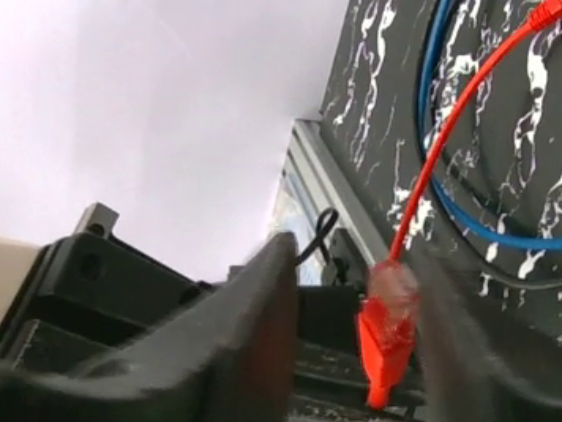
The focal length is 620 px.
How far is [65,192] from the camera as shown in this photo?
74.8 centimetres

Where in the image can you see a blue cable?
(428,75)

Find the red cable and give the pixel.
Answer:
(468, 90)

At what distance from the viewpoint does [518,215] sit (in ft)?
1.160

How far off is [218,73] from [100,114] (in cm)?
13.7

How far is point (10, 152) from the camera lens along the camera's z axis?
70.7 centimetres

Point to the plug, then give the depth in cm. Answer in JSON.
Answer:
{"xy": [387, 335], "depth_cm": 14.6}

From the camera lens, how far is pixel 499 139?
37.3 cm

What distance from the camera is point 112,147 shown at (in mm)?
730

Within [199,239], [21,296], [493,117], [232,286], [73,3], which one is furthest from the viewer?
[199,239]

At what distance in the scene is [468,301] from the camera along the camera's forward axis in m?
0.099

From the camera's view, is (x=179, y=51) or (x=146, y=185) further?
(x=146, y=185)

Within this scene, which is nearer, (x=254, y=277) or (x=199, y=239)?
(x=254, y=277)

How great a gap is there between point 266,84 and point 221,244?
0.233 metres

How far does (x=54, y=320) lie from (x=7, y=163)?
1.877ft

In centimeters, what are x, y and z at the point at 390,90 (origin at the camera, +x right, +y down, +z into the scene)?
(9.5, -10.4, 52.2)

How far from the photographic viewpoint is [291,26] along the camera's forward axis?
685 mm

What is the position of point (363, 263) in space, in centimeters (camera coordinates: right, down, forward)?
(7.3, 4.5, 54.3)

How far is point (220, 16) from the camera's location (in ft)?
2.185

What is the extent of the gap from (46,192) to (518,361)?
2.401ft
